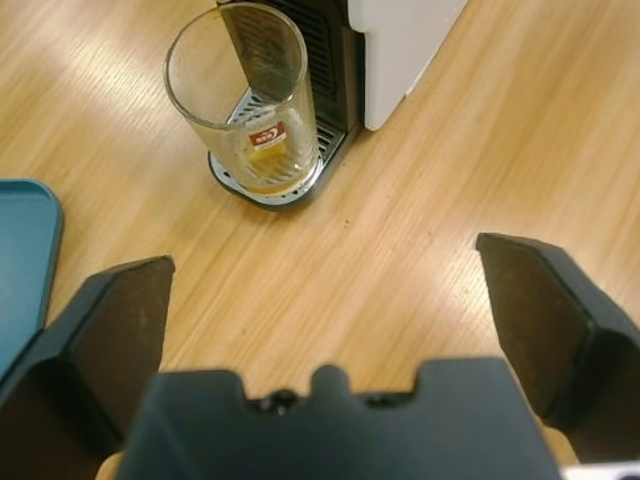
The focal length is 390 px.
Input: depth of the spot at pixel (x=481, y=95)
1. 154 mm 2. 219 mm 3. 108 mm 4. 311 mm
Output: 4.
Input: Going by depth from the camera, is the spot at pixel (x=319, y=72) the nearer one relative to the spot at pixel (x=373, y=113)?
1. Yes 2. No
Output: 1.
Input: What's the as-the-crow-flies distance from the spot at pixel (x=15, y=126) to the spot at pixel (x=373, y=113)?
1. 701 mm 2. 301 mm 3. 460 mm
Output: 2.
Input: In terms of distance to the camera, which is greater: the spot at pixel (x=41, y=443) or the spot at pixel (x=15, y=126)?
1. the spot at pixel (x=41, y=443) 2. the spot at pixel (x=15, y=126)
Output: 2.
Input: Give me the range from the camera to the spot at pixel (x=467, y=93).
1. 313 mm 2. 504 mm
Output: 1.
